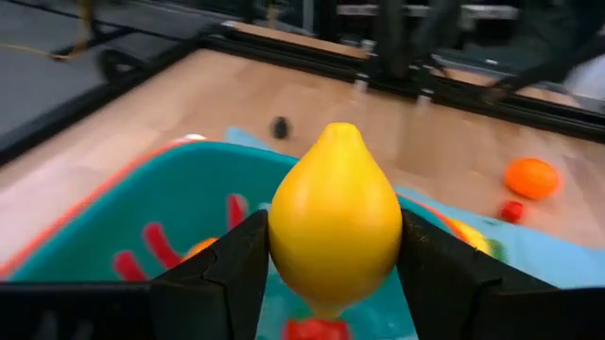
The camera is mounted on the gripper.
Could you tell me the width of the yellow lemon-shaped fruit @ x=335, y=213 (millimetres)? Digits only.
43
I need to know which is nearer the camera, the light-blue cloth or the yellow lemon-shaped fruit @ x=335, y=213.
yellow lemon-shaped fruit
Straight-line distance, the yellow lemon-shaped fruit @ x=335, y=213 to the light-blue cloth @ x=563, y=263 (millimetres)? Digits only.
323
